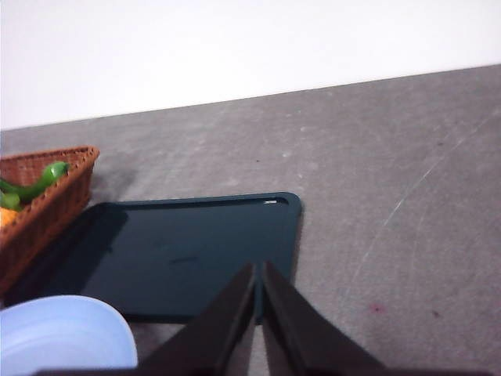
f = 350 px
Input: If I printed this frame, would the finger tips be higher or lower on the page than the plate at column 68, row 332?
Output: Higher
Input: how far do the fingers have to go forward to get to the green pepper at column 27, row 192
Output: Roughly 12.1 in
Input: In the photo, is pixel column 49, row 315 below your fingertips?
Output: Yes
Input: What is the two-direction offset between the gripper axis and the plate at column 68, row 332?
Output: Left by 5.8 in / down by 5.2 in
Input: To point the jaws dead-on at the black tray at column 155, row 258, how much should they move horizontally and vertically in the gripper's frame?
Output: Left by 3.8 in / down by 4.5 in
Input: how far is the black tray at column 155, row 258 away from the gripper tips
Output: Roughly 9.5 in
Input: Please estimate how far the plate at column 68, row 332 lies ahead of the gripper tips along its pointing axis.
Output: Roughly 4.4 in
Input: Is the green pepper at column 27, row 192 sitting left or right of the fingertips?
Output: Left
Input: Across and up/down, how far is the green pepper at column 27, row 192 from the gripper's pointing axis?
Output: Left by 11.3 in / down by 3.7 in
